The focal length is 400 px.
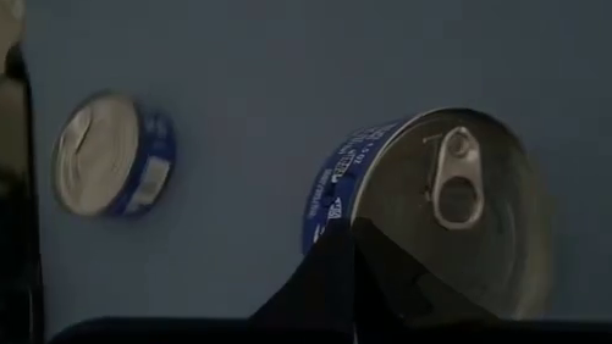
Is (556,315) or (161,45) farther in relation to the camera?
(161,45)

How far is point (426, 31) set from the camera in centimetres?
20.4

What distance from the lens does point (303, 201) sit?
0.707 feet

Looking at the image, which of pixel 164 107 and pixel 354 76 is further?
pixel 164 107

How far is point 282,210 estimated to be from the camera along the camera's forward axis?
0.722 feet

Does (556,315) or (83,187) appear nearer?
(556,315)

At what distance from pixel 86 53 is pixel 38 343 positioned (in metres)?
0.234

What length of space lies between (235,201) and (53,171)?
0.139m

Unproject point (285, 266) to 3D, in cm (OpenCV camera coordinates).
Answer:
(-1.1, 5.0, 21.2)

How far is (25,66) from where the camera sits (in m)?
0.387

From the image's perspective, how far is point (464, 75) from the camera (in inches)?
7.50

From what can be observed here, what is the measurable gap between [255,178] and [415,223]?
0.124 m

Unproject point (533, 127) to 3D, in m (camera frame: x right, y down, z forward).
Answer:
(0.100, -0.020, 0.172)

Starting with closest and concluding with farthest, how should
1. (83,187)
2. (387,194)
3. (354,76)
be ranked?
(387,194) → (354,76) → (83,187)

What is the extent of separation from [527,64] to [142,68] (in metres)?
0.261

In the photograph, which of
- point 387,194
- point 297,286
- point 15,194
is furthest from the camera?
point 15,194

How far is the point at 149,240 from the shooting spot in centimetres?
26.1

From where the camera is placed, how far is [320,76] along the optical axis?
8.99 inches

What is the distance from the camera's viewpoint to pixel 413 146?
123 mm

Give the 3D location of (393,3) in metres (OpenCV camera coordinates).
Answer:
(0.049, -0.094, 0.217)

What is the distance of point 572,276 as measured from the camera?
0.154 metres

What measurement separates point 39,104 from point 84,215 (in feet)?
0.575

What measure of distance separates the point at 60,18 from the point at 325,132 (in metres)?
0.319
